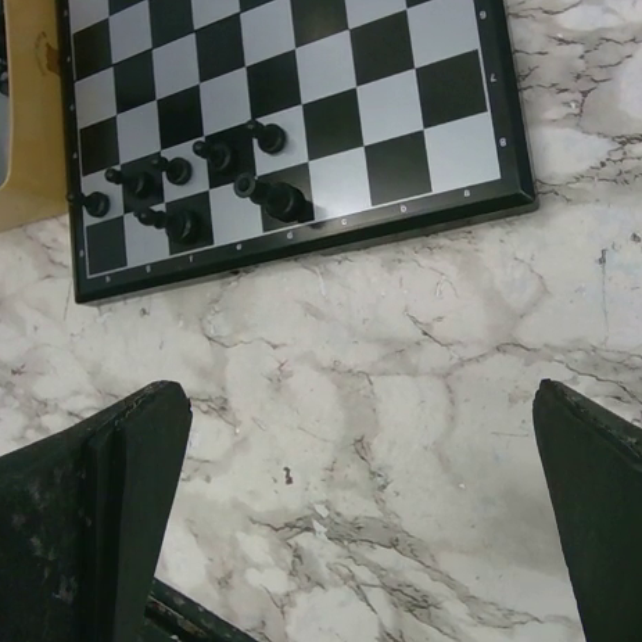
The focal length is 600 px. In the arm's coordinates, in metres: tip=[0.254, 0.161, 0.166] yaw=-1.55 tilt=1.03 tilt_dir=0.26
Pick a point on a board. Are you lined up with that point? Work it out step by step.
Board: pixel (287, 106)
Spot straight below the gripper: (489, 389)
Offset right in the image ≈ -0.097 m
Offset up in the image ≈ 0.150 m
Image right, in the arm's axes = (cos(yaw), sin(yaw)) = (cos(-1.55), sin(-1.55)) = (0.021, -1.000)
Image up, in the arm's axes = (-sin(yaw), cos(yaw)) = (1.000, 0.021)
Move = offset right × image right + offset up × image up = -0.097 × (0.021, -1.000) + 0.150 × (1.000, 0.021) = (0.148, 0.100) m
Goal = tip + move = (0.254, 0.161) + (0.148, 0.100) = (0.402, 0.261) m
Length of the move = √(0.148² + 0.100²) = 0.179 m
Lined up (within 0.02 m)? 0.179 ≥ 0.02, so no
